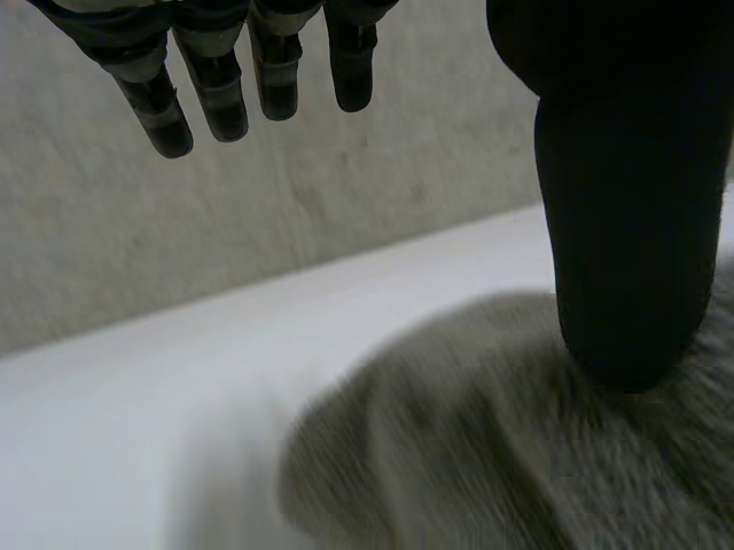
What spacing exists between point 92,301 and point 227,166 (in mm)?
250

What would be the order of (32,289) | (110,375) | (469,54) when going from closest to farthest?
(110,375) → (32,289) → (469,54)

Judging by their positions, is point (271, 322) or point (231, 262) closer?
point (271, 322)

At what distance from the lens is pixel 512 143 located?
30.80 inches

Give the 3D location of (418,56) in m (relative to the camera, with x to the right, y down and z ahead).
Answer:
(0.077, -0.341, 0.686)

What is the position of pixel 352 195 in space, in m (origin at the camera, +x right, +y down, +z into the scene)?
(-0.024, -0.128, 0.690)

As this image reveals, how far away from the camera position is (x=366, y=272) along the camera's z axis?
24.21 inches

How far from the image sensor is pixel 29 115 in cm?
52.0

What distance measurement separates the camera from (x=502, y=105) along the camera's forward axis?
2.495 ft

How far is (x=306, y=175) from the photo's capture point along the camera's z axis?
658 millimetres

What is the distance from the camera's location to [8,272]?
1.777 feet

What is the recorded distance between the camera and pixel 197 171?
0.601m

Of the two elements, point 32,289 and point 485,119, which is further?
point 485,119

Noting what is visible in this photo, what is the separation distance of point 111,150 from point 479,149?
0.551m

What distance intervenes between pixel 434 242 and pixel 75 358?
500 millimetres

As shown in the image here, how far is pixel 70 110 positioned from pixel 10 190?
118mm

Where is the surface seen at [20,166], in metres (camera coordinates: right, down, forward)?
(-0.410, -0.132, 0.526)

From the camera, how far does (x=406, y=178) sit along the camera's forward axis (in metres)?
0.719

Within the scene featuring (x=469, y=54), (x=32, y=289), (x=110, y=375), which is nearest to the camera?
(x=110, y=375)

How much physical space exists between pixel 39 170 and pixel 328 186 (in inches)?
14.26

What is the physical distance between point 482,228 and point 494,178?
0.114 meters

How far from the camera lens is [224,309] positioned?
22.55 inches

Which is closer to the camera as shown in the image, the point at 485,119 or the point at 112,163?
the point at 112,163
